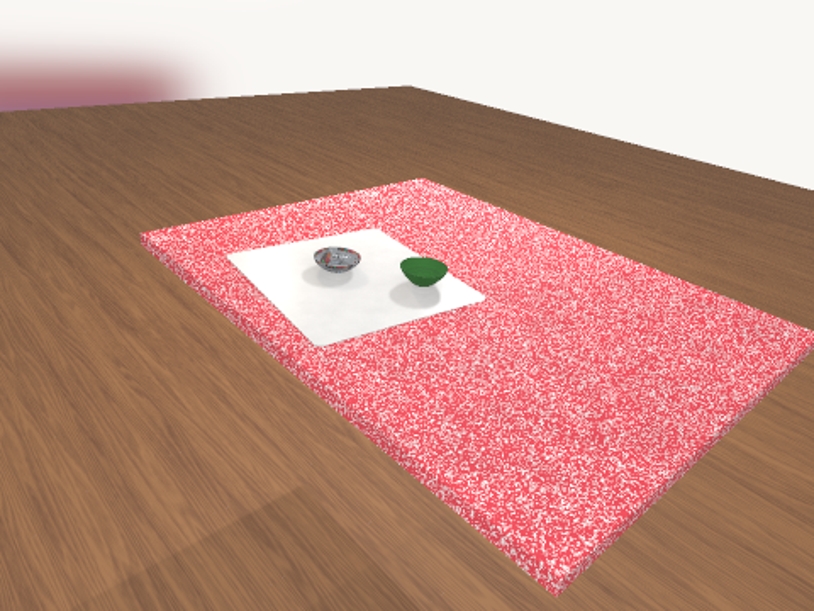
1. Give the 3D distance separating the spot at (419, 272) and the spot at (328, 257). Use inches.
6.9 inches
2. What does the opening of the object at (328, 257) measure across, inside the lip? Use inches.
3.3 inches
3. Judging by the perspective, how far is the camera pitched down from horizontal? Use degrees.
28 deg
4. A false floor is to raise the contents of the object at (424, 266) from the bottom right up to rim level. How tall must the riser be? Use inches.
1.2 inches
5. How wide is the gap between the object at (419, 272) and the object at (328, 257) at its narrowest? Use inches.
3.0 inches
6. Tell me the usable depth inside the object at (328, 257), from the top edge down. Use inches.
0.8 inches
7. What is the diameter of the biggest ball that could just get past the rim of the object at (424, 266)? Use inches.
3.3 inches
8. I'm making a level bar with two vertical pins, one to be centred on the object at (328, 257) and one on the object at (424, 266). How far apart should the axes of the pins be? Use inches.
6.4 inches
